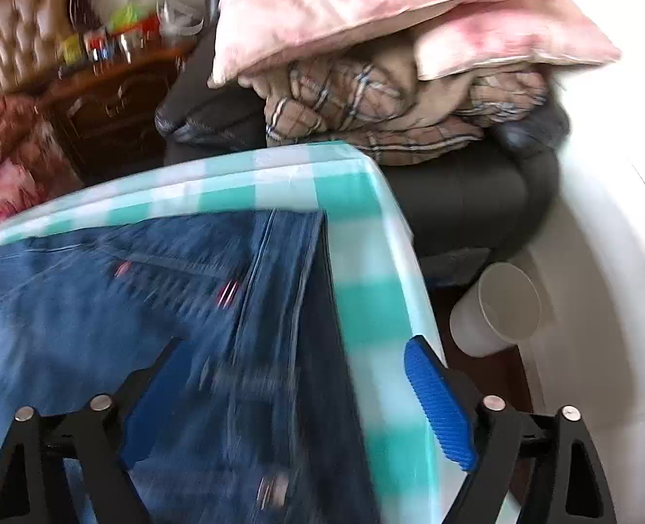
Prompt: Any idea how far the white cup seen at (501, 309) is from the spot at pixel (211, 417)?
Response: around 32.7 inches

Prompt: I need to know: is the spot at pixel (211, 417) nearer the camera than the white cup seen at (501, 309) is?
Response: yes

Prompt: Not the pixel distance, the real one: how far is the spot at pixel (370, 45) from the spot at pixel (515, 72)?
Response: around 11.5 inches

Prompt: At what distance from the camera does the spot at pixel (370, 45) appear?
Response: around 17.3 inches

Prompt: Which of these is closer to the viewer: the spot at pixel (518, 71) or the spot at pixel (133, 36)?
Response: the spot at pixel (518, 71)

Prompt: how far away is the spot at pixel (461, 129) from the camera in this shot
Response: around 19.6 inches

